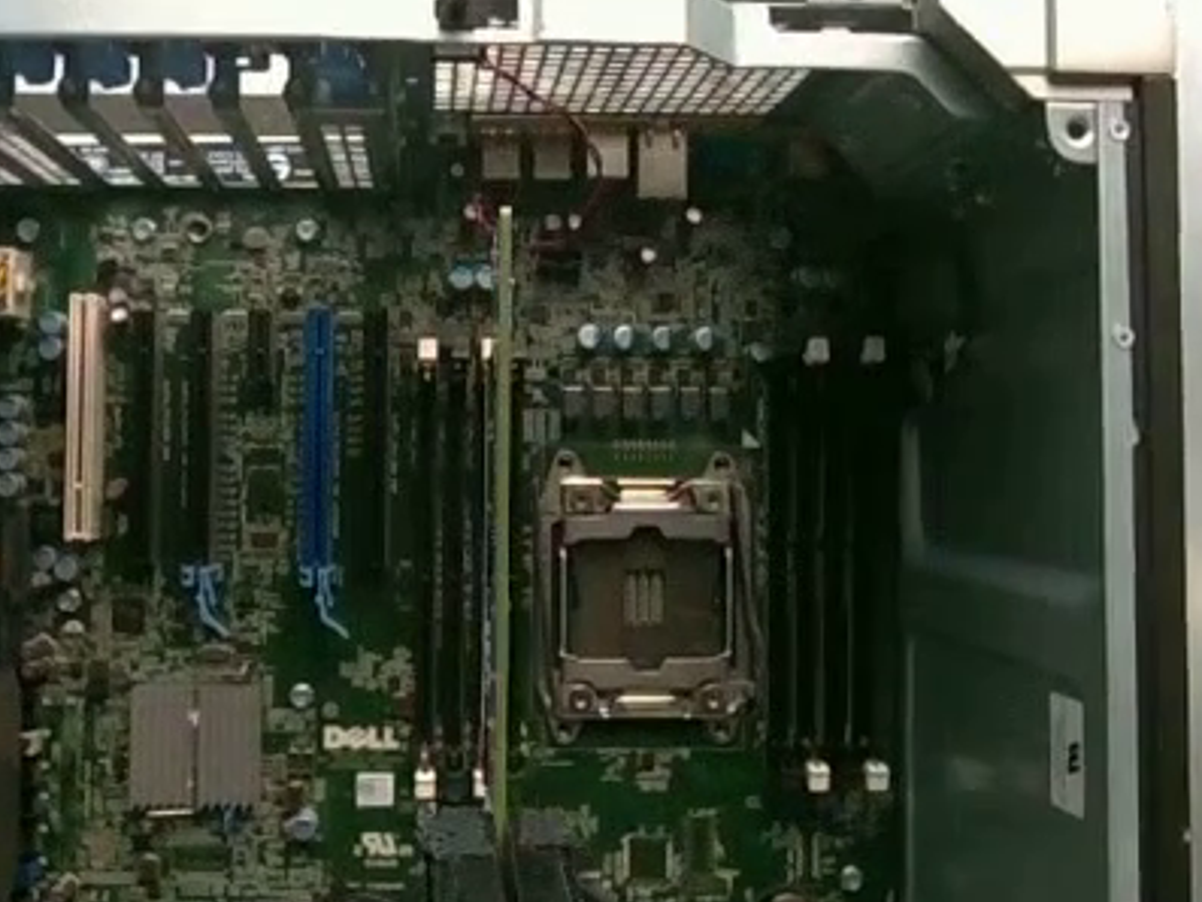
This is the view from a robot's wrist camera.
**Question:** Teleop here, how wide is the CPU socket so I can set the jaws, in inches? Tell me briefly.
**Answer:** I'd put it at 2.9 inches.

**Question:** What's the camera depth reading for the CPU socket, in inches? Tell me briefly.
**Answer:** Looks like 16.7 inches.

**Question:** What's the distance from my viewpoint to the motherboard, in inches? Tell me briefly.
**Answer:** 16.8 inches, roughly.

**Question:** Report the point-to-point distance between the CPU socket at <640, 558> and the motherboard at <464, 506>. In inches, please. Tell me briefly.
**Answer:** Just about 2.6 inches.

